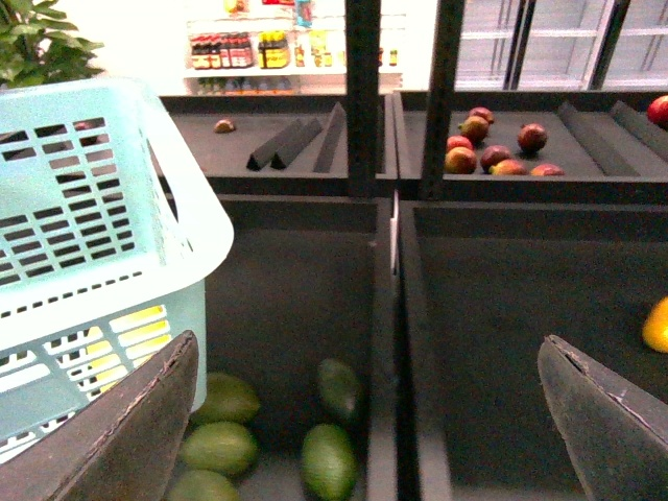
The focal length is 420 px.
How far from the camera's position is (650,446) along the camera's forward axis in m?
0.068

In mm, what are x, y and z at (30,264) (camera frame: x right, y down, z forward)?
(-299, 9, 405)

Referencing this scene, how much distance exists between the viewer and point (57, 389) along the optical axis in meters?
0.233

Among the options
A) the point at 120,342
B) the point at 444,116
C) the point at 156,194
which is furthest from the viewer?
the point at 444,116

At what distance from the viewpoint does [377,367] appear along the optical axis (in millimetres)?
481

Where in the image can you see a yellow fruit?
[658, 324]

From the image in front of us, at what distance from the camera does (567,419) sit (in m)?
0.088

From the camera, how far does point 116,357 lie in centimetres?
25.3

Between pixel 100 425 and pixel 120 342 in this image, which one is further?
pixel 120 342

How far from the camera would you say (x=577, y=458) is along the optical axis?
0.282 ft

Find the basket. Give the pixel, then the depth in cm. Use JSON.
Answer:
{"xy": [85, 239], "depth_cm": 41.8}

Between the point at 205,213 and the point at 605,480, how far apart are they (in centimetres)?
21.3

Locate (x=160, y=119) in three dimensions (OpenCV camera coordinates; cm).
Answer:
(-13.3, -10.4, 31.6)

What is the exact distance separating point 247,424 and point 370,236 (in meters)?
0.505

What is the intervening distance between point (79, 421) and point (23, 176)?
1.275ft

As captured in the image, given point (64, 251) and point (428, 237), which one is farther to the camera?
point (428, 237)

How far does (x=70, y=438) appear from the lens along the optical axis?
0.065m

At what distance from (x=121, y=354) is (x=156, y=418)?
186mm

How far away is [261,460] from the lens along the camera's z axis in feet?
1.506
